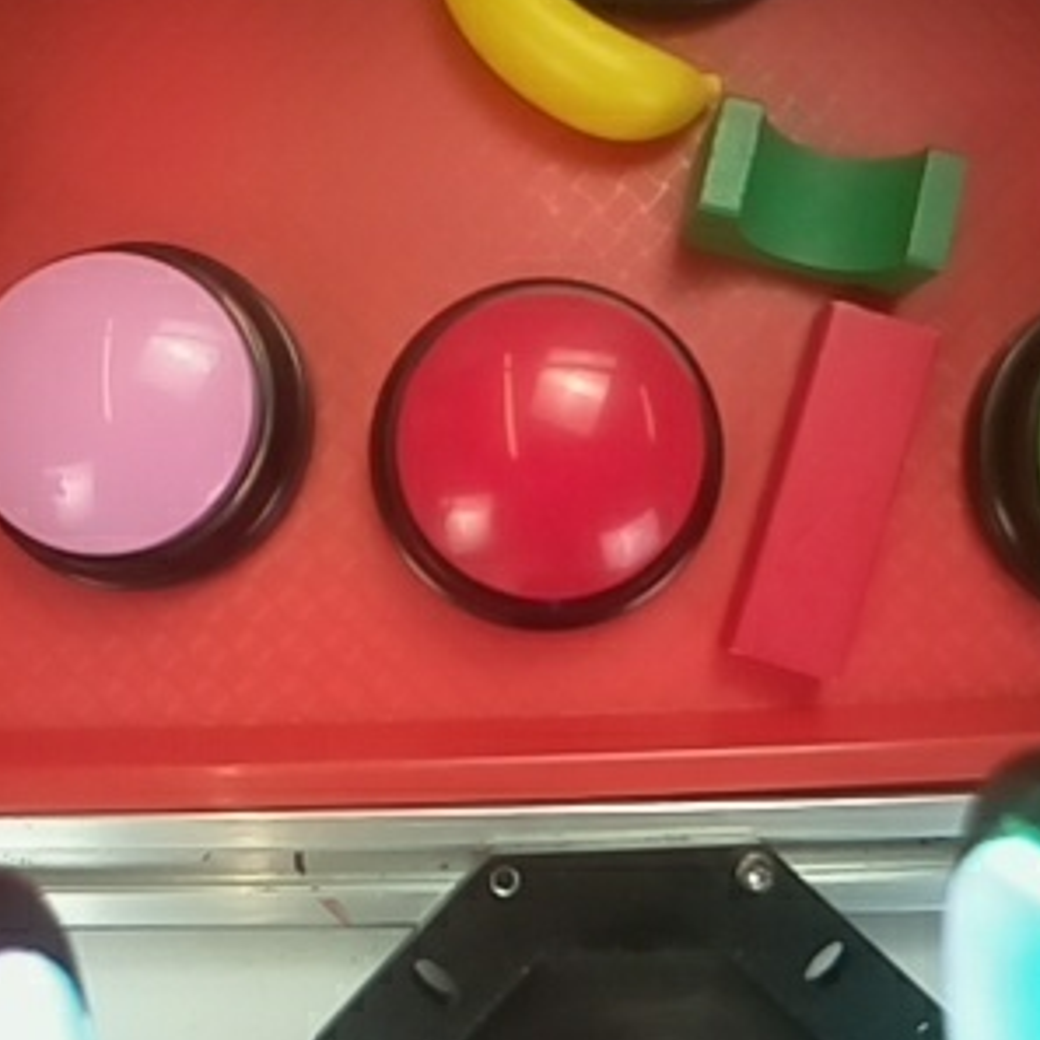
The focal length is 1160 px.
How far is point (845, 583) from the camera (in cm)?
28.5
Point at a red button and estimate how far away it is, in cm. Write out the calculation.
Location: (544, 435)
Opposite edges: (435, 318), (657, 585)
Size in pixels = √((657 − 435)² + (585 − 318)²) = 347 px
Physical size ≈ 8.2 cm
Depth = focal length × physical size / size in pixels = 1160 × 8.2 / 347 = 27.4 cm
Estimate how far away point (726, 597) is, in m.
0.290
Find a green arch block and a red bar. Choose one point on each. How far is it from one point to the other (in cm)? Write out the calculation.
Green arch block: at (828, 197), depth ≈ 28.8 cm
Red bar: at (835, 481), depth ≈ 28.5 cm
Gap in the image plane ≈ 7.1 cm
Depth gap = 28.8 − 28.5 = 0.3 cm
Straight-line distance = √(gap in the image plane² + depth gap²) = √(7.1² + 0.3²) = 7.1 cm
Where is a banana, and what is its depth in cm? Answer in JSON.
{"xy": [551, 19], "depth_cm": 27.9}
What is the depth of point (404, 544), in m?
0.278
